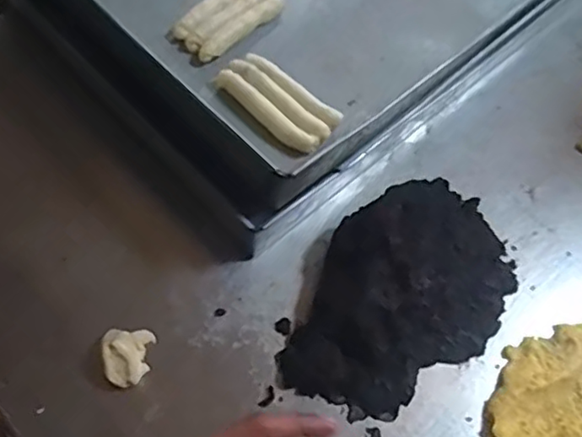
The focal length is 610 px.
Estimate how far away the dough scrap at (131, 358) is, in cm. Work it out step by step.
Opposite edges: (123, 329), (123, 388)
Real size ≈ 4.6 cm
Size in the image = 388 − 329 = 59 px
Distance = focal length × real size ÷ size in the image = 610 × 4.6 ÷ 59 = 47.6 cm
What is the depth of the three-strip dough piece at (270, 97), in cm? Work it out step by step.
Opposite edges: (227, 65), (327, 138)
Real size ≈ 10.6 cm
Size in the image = √((327 − 227)² + (138 − 65)²) = 124 px
Distance = focal length × real size ÷ size in the image = 610 × 10.6 ÷ 124 = 52.1 cm
